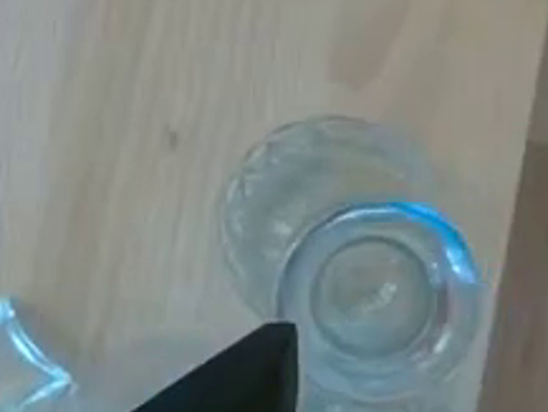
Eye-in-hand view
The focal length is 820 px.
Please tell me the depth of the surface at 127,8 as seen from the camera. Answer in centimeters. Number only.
27.3
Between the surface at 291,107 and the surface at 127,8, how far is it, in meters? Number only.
0.061
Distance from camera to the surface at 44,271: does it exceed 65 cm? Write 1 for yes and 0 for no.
0
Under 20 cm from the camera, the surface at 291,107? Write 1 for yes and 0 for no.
0
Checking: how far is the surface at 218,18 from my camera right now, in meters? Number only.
0.272
